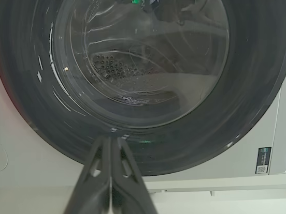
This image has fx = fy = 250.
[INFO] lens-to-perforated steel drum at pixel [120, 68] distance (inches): 18.8
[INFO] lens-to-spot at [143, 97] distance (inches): 19.3
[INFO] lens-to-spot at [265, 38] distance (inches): 16.0
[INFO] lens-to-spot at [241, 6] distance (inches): 15.8
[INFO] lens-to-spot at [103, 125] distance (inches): 18.4
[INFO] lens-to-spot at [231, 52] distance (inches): 17.0
